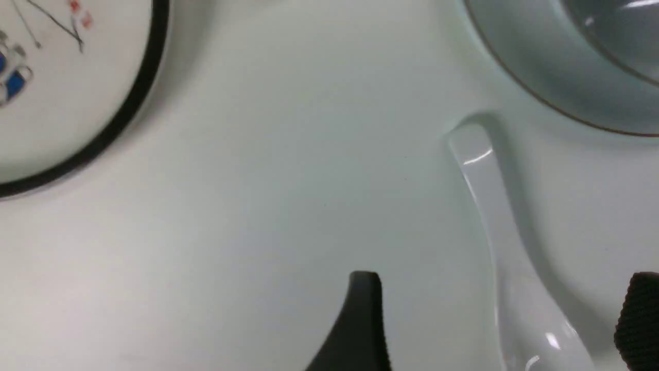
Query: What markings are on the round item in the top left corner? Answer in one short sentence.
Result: It has dark lines with small blue and red markings on a pale surface.
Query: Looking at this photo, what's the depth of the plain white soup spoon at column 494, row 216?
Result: 22.9cm
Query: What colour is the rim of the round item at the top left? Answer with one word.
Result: Black
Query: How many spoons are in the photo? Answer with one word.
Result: One
